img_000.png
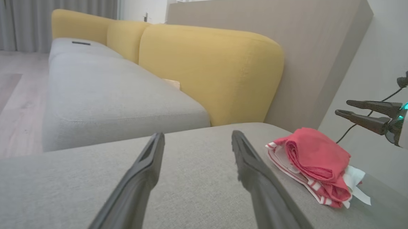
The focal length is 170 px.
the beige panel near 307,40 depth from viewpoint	779 millimeters.
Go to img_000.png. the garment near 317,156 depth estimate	333 millimeters.
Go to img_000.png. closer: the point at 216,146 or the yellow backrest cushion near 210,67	The point at 216,146.
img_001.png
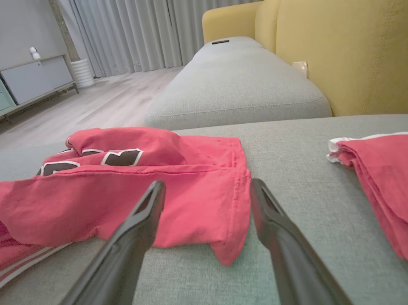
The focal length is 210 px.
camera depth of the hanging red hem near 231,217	161 millimeters.
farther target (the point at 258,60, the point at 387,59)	The point at 258,60.
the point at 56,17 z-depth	2917 millimeters.
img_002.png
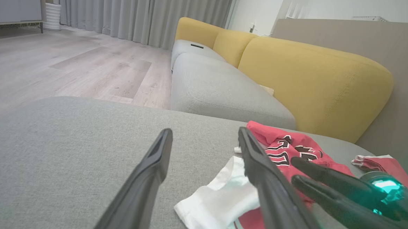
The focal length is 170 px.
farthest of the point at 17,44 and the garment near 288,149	The point at 17,44.
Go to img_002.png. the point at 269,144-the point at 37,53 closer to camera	The point at 269,144.
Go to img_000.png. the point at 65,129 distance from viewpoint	433 millimeters.
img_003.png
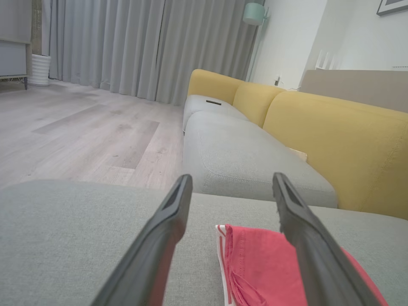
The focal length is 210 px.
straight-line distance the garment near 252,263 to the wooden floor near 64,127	1863 millimeters.
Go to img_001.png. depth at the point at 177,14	3309 millimeters.
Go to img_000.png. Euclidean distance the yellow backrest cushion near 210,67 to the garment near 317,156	580 millimeters.
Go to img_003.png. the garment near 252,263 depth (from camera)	224 millimeters.
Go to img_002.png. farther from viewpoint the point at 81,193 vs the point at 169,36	The point at 169,36.
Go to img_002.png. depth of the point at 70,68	1439 millimeters.
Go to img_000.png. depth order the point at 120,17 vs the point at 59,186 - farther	The point at 120,17.
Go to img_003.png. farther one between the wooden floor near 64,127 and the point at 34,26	The point at 34,26.
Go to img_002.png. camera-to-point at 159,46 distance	3544 millimeters.
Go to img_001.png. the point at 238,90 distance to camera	642 millimeters.
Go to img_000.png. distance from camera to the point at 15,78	1442 millimeters.
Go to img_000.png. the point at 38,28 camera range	2491 millimeters.
